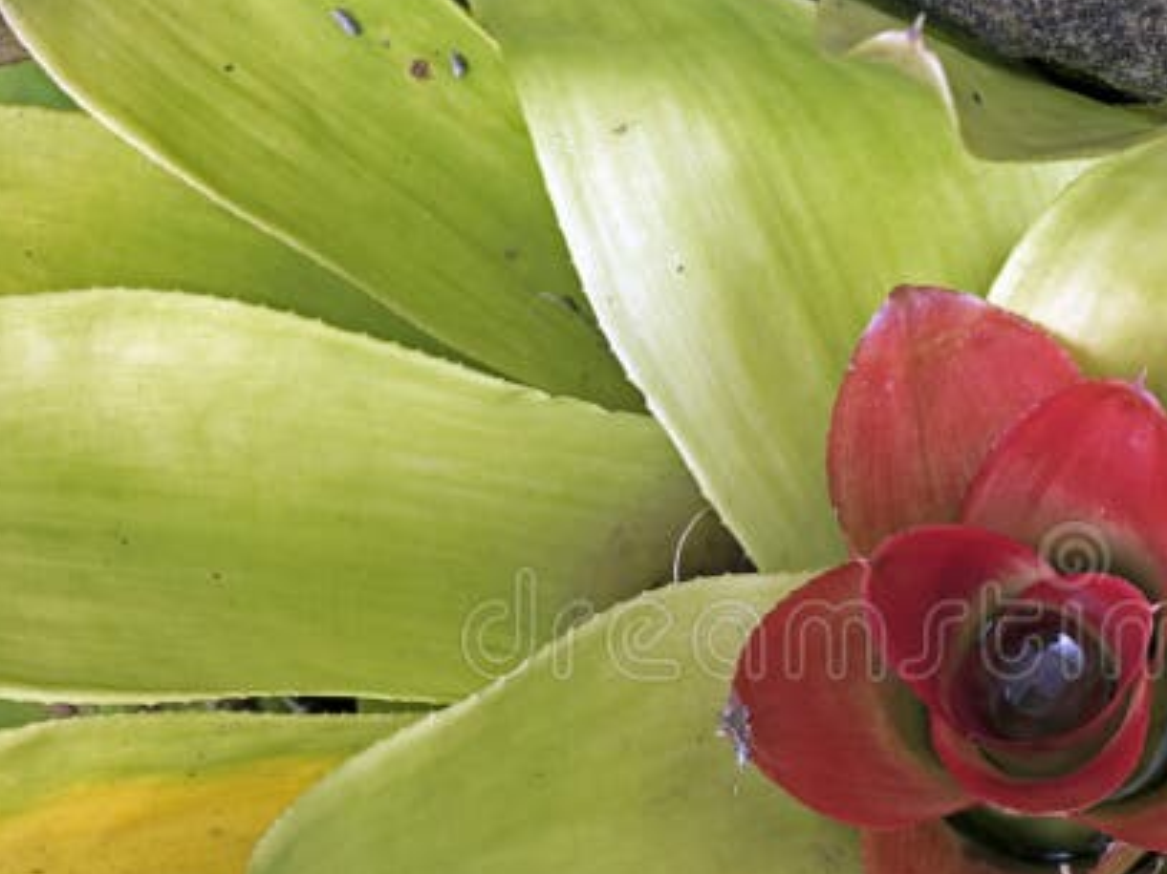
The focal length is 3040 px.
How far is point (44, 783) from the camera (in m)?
0.697
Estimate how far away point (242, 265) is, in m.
0.744
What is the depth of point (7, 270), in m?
0.729
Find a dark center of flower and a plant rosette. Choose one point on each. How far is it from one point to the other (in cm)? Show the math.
Dark center of flower: at (1036, 674), depth ~ 57.7 cm
Plant rosette: at (1022, 651), depth ~ 58.4 cm
Offset in the image plane ~ 0.5 cm
Depth offset = 58.4 - 57.7 = 0.7 cm
Distance = sqrt(offset in the image plane**2 + depth offset**2) = sqrt(0.5**2 + 0.7**2) = 0.9 cm
